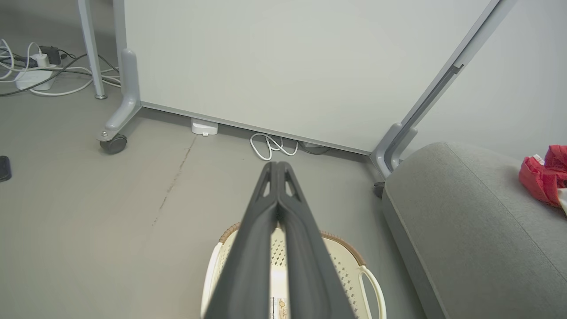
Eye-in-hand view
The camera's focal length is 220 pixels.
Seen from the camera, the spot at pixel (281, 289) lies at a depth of 46.0 centimeters.
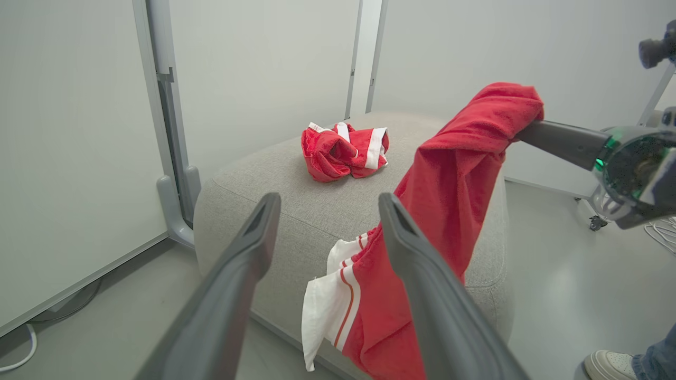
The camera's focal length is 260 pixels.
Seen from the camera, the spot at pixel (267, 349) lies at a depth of 53.3 centimeters.
